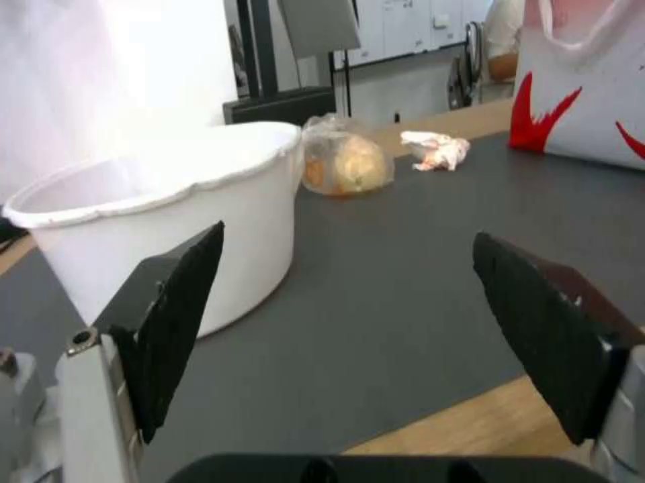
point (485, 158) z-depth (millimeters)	496
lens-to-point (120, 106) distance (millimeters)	683
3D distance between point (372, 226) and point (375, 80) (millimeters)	2975
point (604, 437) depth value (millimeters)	78
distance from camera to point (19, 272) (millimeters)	395
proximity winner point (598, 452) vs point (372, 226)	point (598, 452)
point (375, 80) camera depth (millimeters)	3073
